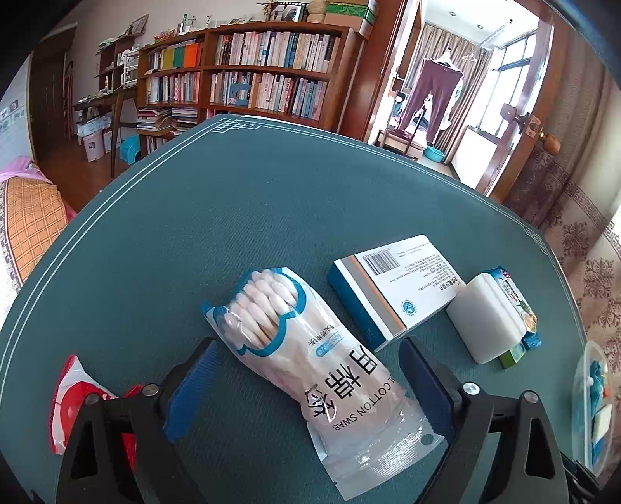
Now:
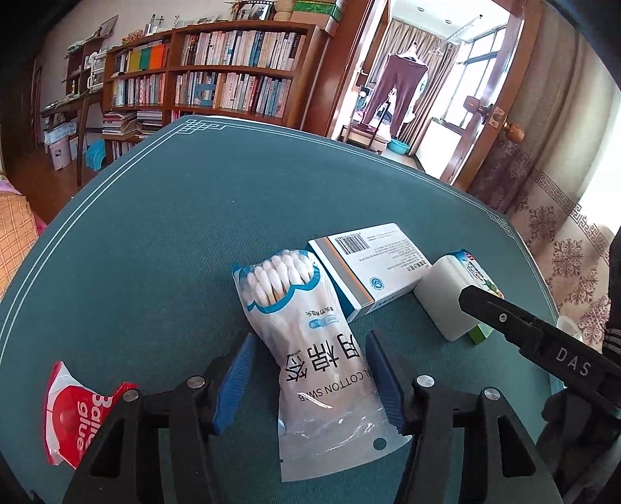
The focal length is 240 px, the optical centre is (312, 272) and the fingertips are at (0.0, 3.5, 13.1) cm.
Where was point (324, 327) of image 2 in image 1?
[332, 350]
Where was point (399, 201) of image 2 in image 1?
[433, 212]
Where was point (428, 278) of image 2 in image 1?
[461, 298]
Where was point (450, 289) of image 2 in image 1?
[483, 310]
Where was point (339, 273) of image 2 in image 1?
[369, 299]
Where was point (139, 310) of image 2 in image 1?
[164, 312]
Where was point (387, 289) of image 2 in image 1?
[420, 313]
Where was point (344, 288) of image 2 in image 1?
[374, 315]
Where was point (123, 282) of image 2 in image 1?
[148, 281]
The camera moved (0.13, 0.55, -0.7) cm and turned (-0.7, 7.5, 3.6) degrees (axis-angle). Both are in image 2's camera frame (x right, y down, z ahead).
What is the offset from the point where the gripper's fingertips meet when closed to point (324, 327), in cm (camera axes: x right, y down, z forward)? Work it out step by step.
Match in image 1: (332, 350)
Lens distortion: too large to triangulate
Depth by eye ≈ 11.0 cm
Right of the camera = (x − centre x) × depth / focal length = (324 − 312) × 11.0 / 240 = 0.6 cm
Down from the camera = (y − centre y) × depth / focal length = (327 − 272) × 11.0 / 240 = 2.5 cm
Offset = (right, down, depth) − fingertips = (0.6, 2.5, 11.0) − (0.0, 3.5, 13.1) = (0.6, -1.0, -2.1) cm
Between the fingers? maybe
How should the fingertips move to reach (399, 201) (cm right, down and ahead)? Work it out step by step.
Match in image 1: (433, 212)
Lens distortion: too large to triangulate
Depth by eye ≈ 30.1 cm
Right of the camera ≈ 11.8 cm
Down from the camera ≈ -9.7 cm
Offset = (right, down, depth) − fingertips = (11.8, -9.7, 30.1) − (0.0, 3.5, 13.1) = (11.8, -13.2, 17.0) cm
Between the fingers? no
